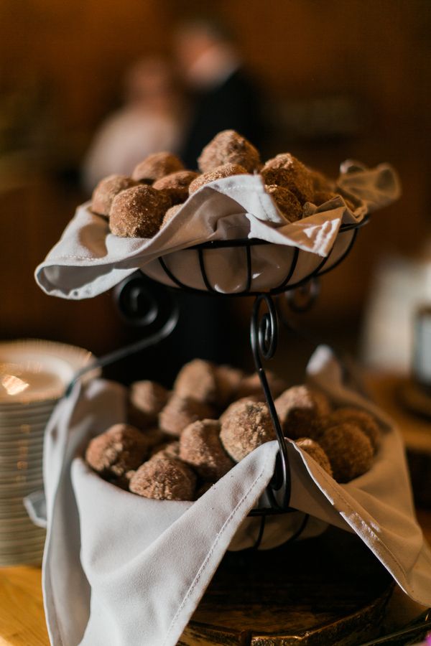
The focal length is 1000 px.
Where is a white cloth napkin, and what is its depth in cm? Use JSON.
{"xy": [213, 222], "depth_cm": 105.0}
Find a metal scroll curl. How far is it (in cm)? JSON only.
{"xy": [267, 352], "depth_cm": 109.4}
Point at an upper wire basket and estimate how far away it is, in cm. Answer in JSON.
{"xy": [247, 265], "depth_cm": 107.9}
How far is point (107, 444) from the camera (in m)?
1.180
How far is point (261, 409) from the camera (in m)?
1.118
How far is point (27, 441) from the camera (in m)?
1.272
